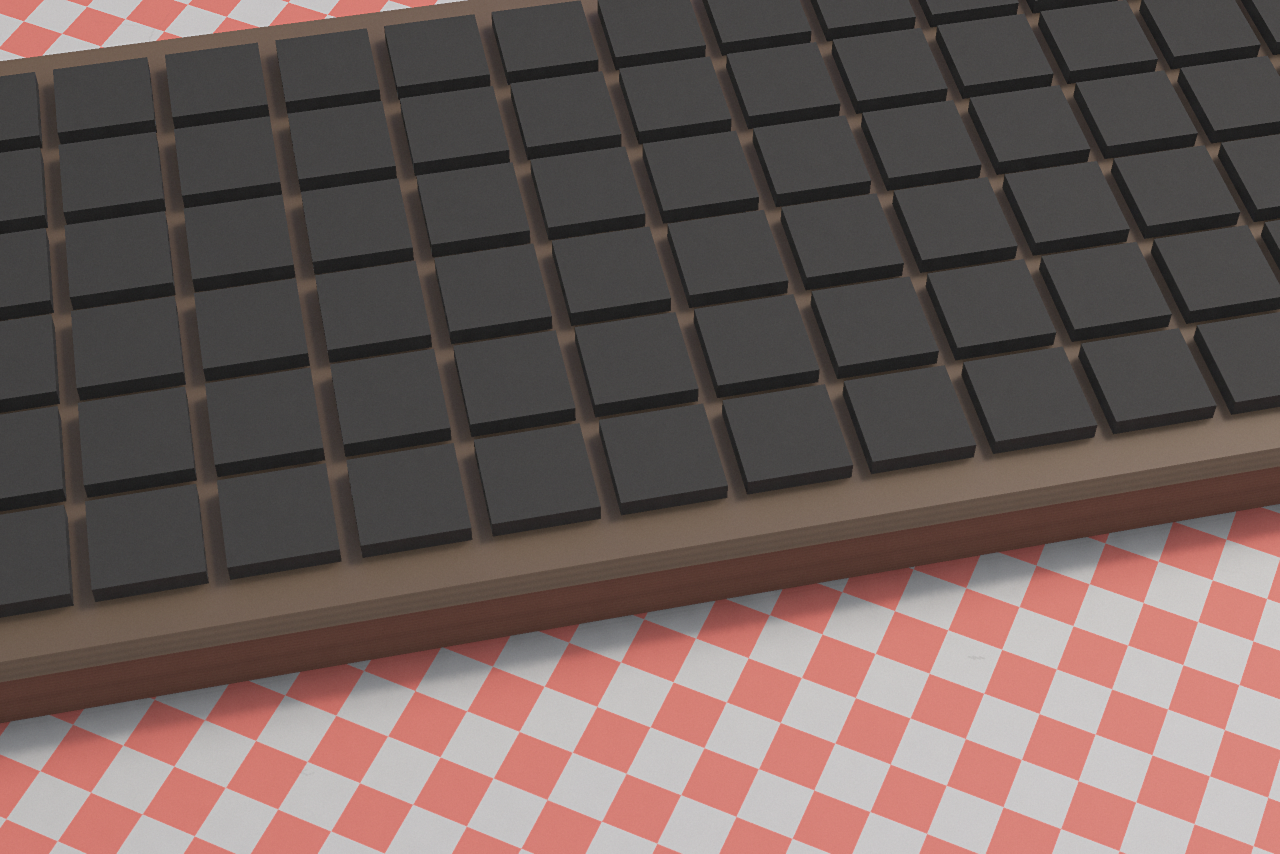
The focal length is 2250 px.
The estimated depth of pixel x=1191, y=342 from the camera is 35 centimeters.
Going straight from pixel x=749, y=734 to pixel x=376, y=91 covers 13 centimeters.
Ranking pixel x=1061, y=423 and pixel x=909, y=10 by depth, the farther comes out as pixel x=909, y=10.
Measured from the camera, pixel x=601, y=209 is 36 centimeters away.
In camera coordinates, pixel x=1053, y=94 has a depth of 38 centimeters.
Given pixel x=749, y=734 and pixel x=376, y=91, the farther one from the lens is pixel x=376, y=91.
